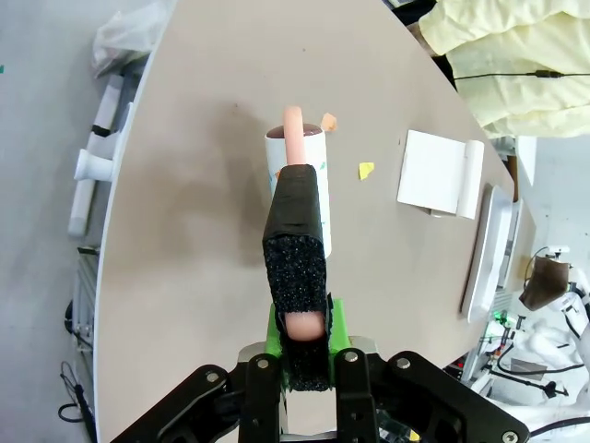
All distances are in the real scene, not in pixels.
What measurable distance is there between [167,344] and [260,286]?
0.327ft

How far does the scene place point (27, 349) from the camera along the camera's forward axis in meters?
0.730

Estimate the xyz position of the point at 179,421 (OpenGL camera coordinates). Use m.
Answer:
(-0.034, -0.051, -0.080)

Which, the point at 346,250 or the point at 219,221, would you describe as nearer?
the point at 219,221

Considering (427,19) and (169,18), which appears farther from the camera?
(427,19)

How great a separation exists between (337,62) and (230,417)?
332 mm

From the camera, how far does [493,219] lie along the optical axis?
2.819 ft

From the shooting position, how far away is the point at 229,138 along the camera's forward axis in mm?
251

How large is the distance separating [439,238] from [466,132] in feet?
0.770

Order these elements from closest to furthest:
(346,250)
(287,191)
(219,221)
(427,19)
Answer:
1. (287,191)
2. (219,221)
3. (346,250)
4. (427,19)

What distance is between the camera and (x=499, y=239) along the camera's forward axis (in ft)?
3.075

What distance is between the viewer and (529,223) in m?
2.285

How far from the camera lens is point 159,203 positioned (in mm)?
222

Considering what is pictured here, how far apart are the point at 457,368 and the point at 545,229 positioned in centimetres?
248.3

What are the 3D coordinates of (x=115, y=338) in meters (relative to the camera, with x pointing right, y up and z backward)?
(-0.137, -0.074, -0.213)

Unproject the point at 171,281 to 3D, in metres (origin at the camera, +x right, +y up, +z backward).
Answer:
(-0.099, -0.032, -0.240)

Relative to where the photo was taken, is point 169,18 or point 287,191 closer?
point 287,191

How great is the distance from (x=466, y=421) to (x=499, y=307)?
2602 millimetres

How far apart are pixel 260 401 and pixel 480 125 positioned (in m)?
0.838

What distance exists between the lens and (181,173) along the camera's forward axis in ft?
0.752

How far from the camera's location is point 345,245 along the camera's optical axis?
379 mm

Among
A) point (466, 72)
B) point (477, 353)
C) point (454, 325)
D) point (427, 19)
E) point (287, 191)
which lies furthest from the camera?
point (477, 353)

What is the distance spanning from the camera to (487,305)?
94.3cm
